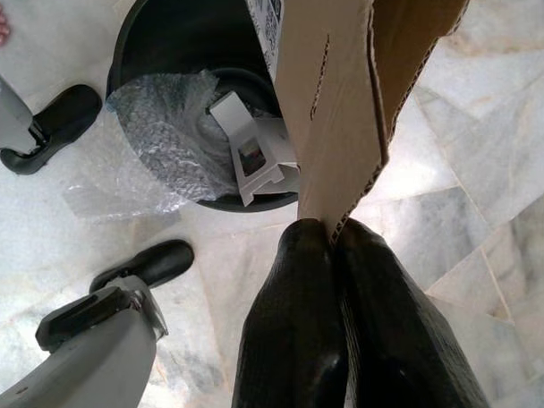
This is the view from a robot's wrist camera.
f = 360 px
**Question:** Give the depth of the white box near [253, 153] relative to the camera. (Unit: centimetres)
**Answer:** 52 centimetres.

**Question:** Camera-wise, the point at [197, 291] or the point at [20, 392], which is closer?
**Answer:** The point at [20, 392].

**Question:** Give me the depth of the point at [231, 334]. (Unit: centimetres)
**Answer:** 72 centimetres.

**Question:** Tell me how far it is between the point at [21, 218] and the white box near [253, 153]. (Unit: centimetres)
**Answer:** 46 centimetres.

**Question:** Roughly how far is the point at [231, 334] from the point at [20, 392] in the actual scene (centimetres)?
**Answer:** 53 centimetres.

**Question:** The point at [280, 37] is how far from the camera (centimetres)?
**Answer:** 15 centimetres.

